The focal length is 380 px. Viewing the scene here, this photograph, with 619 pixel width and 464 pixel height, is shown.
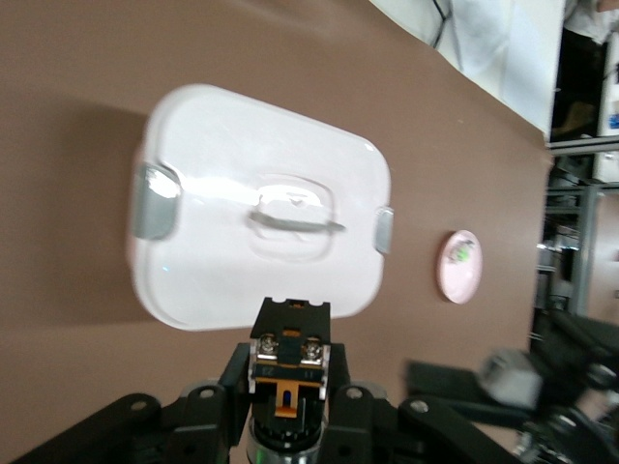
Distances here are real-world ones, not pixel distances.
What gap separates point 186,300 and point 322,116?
410 millimetres

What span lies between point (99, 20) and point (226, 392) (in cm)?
47.0

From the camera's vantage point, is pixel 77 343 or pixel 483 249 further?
pixel 483 249

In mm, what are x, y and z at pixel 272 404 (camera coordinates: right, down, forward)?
(-14, 59, 131)

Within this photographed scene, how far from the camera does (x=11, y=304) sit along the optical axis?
389 mm

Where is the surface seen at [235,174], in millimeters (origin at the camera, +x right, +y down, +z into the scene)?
(-77, -61, 373)

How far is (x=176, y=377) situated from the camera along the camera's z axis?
50.7 cm

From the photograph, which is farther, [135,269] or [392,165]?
[392,165]

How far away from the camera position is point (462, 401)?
0.268 metres

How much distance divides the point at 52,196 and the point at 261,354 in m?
0.390

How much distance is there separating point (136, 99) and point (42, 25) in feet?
0.352

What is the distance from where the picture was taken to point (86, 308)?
43.3 centimetres

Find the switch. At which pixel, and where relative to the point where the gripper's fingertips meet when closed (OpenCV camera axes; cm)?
(289, 360), offset (0.3, -2.0, -3.7)

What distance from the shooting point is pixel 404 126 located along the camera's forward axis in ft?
2.548

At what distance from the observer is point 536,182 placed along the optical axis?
1.234 metres

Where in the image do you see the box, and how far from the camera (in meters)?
[243,193], 0.380 meters

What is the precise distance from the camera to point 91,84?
0.419 m

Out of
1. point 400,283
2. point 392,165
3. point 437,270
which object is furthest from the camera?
point 437,270

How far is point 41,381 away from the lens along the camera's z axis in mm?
410
